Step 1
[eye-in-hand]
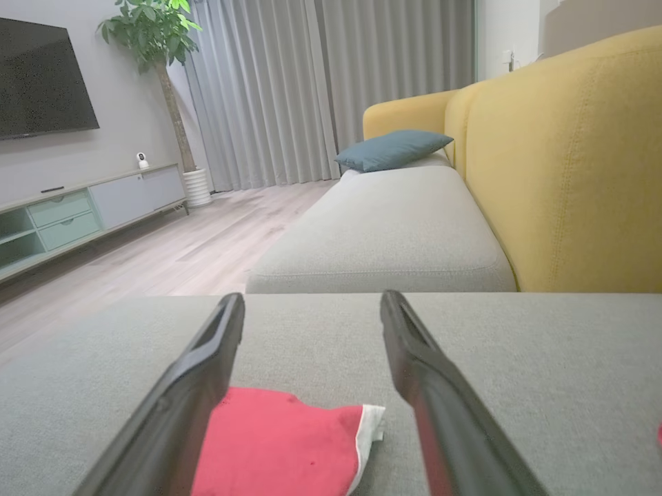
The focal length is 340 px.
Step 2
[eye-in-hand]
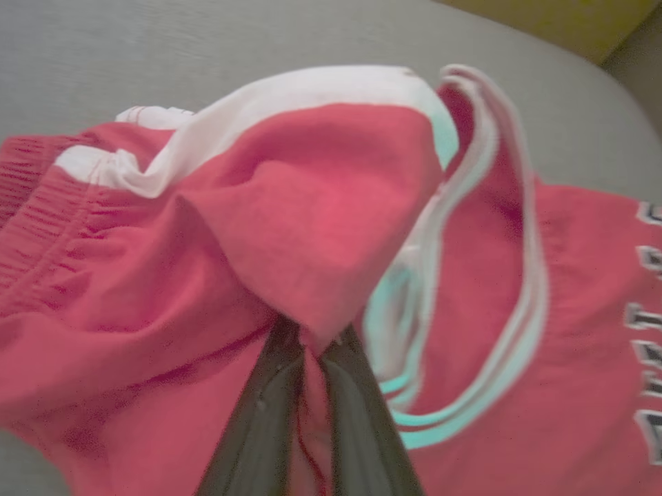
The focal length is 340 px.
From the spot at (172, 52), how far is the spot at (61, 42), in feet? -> 0.2 feet
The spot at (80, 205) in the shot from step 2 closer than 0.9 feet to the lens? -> Yep
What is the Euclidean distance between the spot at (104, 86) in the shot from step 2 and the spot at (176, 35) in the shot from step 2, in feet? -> 0.2 feet
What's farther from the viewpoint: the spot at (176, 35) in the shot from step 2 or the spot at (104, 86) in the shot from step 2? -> The spot at (176, 35) in the shot from step 2
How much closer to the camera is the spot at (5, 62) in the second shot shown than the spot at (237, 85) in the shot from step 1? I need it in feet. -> 12.0 feet
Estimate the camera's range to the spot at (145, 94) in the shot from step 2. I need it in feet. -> 0.6 feet
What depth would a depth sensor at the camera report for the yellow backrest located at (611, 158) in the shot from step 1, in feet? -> 1.6 feet
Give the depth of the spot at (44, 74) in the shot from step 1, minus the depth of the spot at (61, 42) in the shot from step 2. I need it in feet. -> 6.7 feet
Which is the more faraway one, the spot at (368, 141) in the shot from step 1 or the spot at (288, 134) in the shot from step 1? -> The spot at (288, 134) in the shot from step 1
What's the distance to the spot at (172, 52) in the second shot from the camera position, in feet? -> 0.7 feet
